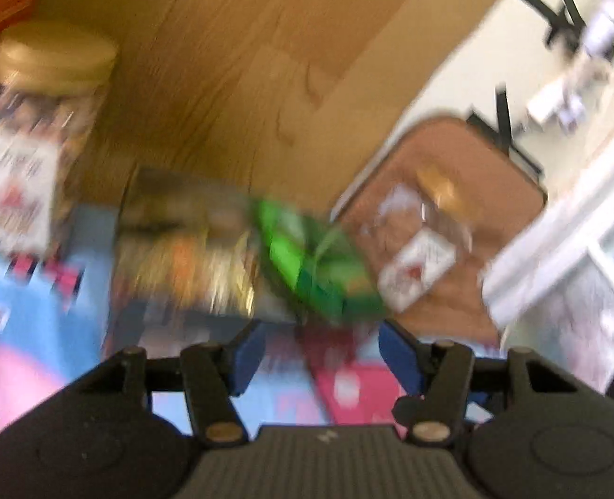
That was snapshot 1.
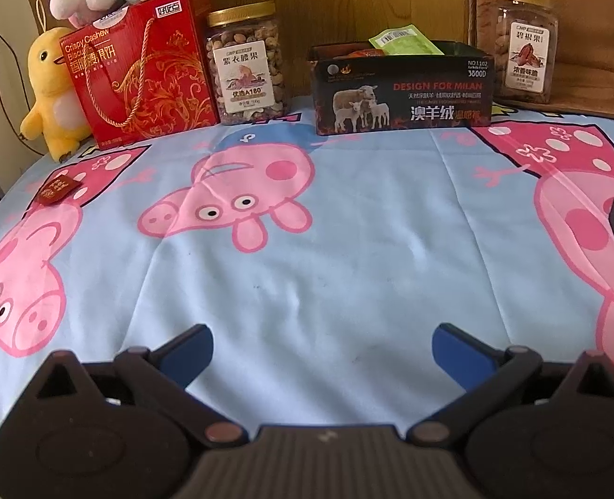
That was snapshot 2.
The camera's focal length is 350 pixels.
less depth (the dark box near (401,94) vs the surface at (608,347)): the surface at (608,347)
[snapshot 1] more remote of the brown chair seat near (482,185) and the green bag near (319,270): the brown chair seat
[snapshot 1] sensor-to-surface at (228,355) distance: 4 inches
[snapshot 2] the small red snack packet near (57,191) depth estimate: 14 inches
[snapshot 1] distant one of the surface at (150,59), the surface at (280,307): the surface at (150,59)
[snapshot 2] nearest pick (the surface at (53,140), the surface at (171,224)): the surface at (171,224)
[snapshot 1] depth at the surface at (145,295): 6 inches
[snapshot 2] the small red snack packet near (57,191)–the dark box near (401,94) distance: 17 inches
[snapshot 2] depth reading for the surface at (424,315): 7 inches
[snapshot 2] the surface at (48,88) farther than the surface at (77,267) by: 5 inches
